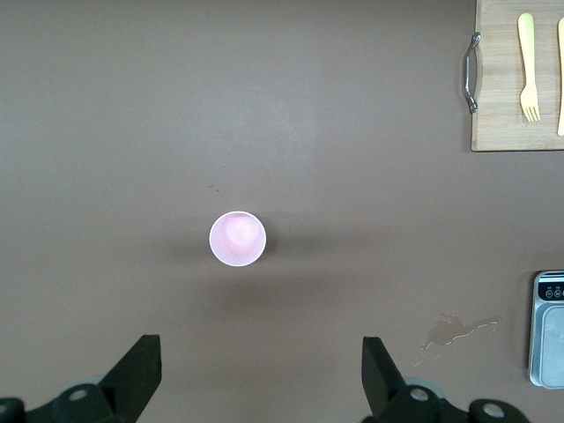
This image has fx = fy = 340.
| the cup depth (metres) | 0.539 |
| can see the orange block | No. |
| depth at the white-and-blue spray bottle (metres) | Not visible. |
